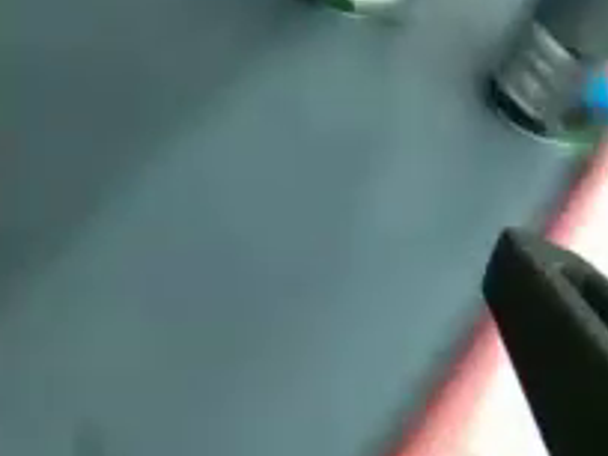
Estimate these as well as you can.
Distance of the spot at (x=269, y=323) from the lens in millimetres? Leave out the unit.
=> 375
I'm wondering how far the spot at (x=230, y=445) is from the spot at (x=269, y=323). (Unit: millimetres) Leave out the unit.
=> 55
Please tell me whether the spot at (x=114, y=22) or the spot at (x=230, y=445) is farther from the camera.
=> spot at (x=114, y=22)
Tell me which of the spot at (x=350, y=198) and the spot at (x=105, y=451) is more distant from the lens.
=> spot at (x=350, y=198)
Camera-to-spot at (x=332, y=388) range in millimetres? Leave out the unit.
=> 364
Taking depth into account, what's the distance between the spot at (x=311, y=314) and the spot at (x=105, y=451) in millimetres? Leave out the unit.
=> 100
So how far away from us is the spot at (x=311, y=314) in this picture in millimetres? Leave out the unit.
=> 383
